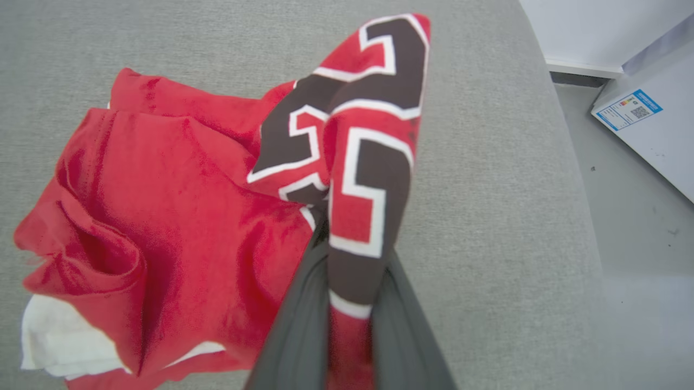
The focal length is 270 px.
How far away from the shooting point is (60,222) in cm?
11.7

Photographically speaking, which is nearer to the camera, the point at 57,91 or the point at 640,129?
the point at 57,91

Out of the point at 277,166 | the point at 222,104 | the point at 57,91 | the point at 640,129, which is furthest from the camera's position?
the point at 640,129

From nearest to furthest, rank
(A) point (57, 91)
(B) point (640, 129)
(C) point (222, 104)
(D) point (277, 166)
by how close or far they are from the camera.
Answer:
1. (D) point (277, 166)
2. (C) point (222, 104)
3. (A) point (57, 91)
4. (B) point (640, 129)

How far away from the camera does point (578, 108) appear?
0.673 metres

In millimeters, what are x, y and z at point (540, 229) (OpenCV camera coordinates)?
(149, 28, 199)

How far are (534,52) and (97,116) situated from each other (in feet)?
1.224

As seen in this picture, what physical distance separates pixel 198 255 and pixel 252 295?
0.109 ft

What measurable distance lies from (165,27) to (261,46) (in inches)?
3.21

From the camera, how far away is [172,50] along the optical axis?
0.205m

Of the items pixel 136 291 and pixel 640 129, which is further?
pixel 640 129

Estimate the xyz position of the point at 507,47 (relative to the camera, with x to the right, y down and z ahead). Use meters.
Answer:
(0.163, -0.147, 0.261)

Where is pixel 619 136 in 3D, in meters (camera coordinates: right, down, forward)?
(0.681, -0.140, 0.629)

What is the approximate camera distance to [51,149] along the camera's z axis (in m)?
0.169

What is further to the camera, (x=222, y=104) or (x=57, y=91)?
(x=57, y=91)

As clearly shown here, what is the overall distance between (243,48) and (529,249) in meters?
0.271

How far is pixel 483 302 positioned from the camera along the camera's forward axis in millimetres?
179

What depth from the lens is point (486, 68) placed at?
0.800 feet

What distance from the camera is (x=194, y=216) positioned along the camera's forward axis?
131 mm

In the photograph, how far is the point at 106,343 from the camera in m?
0.114

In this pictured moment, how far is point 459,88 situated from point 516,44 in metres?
0.104

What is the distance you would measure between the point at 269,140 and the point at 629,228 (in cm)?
87.3

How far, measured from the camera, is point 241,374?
148mm
